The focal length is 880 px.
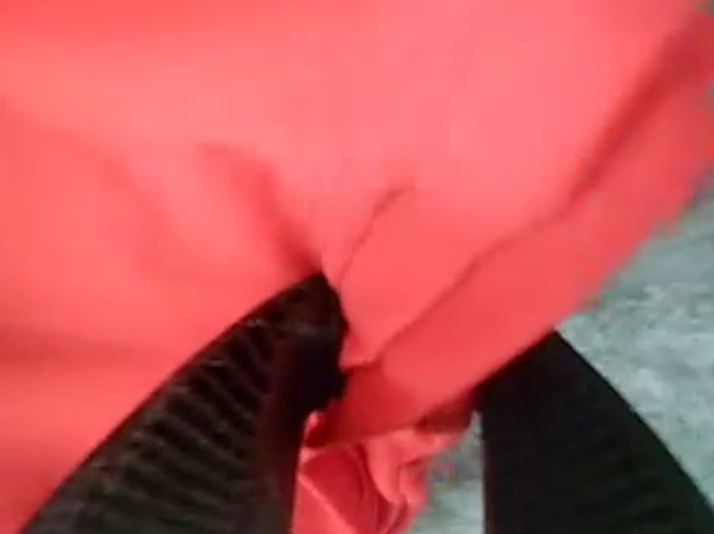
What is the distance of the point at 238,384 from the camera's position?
11.1 centimetres

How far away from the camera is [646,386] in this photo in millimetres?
123

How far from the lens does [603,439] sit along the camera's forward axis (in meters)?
0.100

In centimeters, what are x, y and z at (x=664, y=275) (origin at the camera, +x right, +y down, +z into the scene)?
(3.8, 0.1, 10.8)

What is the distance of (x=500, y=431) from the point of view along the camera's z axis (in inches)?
4.06

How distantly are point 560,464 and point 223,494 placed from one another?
0.120 feet

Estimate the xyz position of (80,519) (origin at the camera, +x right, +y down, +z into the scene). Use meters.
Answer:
(-0.028, 0.025, 0.093)

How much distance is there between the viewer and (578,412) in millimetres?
104

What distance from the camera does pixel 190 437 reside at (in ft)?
0.337

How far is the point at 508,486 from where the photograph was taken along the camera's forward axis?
96 millimetres

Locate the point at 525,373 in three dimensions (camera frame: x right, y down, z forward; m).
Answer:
(0.021, 0.013, 0.112)

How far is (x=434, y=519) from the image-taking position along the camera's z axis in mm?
151

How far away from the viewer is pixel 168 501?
3.75 inches
